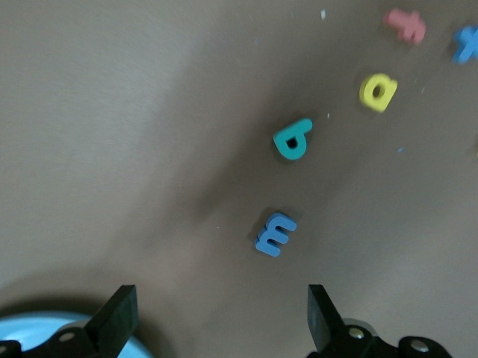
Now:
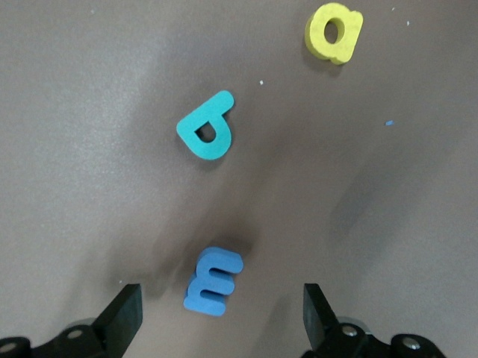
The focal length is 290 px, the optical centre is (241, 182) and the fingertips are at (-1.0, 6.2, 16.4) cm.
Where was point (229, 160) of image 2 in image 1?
[302, 162]
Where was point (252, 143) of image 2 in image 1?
[317, 153]
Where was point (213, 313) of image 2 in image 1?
[272, 254]
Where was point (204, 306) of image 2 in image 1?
[267, 249]
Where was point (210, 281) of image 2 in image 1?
[275, 234]
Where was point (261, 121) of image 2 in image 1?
[325, 140]
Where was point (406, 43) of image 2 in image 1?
[419, 103]
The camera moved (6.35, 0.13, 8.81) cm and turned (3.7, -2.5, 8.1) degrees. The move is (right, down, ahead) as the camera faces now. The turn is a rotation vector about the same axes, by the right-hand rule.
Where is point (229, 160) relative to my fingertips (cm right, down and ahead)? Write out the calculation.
In image 1: (302, 162)
Lens distortion: small
With the camera's turn undone = (302, 162) rotated by (-3.7, 2.5, -8.1) degrees = (313, 171)
Parallax in x = 313 - 229 = 84 px
Pixels from centre = 313 - 241 = 72 px
Depth = (focal length × move right - pixels from centre × move ahead) / parallax = (290 × 6.35 - 72 × 8.81) / 84 = (1841.5 - 634.32) / 84 = 1207.18 / 84 = 14.4 cm
Right of the camera = (x - centre x) × depth / focal length = (229 - 241) × 14.4 / 290 = -0.6 cm
Down from the camera = (y - centre y) × depth / focal length = (160 - 182) × 14.4 / 290 = -1.1 cm
Offset = (right, down, depth) - fingertips = (-0.6, -1.1, 14.4) - (-1.0, 6.2, 16.4) = (0.4, -7.3, -2.0) cm
Between the fingers? no
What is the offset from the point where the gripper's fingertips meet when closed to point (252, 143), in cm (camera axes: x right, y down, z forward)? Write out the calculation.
In image 1: (317, 153)
Lens distortion: small
With the camera's turn undone = (317, 153) rotated by (-3.7, 2.5, -8.1) degrees = (327, 160)
Parallax in x = 327 - 252 = 75 px
Pixels from centre = 327 - 241 = 86 px
Depth = (focal length × move right - pixels from centre × move ahead) / parallax = (290 × 6.35 - 86 × 8.81) / 75 = (1841.5 - 757.66) / 75 = 1083.84 / 75 = 14.5 cm
Right of the camera = (x - centre x) × depth / focal length = (252 - 241) × 14.5 / 290 = 0.6 cm
Down from the camera = (y - centre y) × depth / focal length = (143 - 182) × 14.5 / 290 = -1.9 cm
Offset = (right, down, depth) - fingertips = (0.6, -1.9, 14.5) - (-1.0, 6.2, 16.4) = (1.6, -8.1, -1.9) cm
Between the fingers? no
